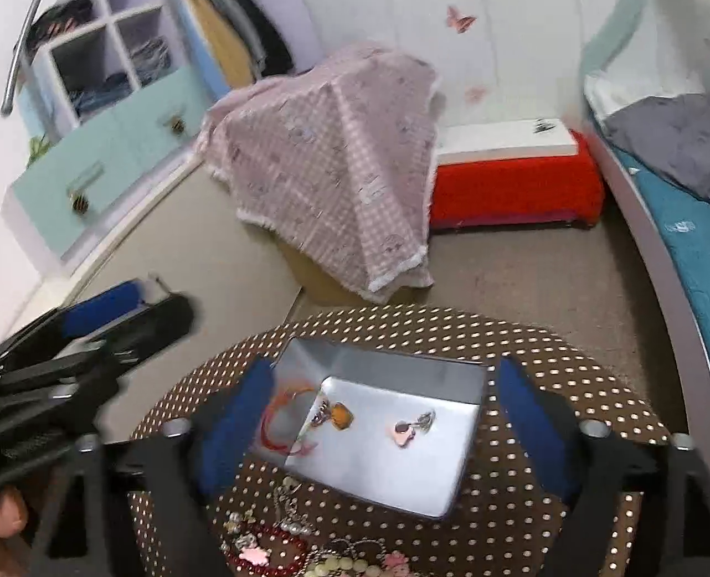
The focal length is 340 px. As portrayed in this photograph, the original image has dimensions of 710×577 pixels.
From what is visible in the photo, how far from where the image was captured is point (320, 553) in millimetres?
183

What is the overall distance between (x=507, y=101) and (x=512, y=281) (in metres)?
0.794

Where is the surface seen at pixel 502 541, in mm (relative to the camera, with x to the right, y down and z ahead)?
(87, 161, 156)

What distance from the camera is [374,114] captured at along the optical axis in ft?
2.853

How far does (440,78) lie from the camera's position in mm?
1210

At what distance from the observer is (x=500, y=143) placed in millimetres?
1147

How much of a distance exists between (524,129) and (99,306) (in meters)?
1.467

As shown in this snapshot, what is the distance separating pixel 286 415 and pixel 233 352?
5.49 inches

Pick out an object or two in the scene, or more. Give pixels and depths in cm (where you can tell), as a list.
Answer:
- red cord bracelet (297, 421)
- dotted counter (524, 535): 15.3 cm

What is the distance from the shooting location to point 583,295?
1.012 metres

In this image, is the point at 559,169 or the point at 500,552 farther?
the point at 559,169

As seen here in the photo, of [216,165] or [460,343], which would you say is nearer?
[460,343]

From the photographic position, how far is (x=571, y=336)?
938mm

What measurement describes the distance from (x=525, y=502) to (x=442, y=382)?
0.103m

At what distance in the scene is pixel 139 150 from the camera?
31.16 inches

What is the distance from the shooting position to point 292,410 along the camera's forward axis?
0.252 m

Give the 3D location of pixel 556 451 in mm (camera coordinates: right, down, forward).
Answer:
(48, 41, 67)

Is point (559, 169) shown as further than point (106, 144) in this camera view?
Yes
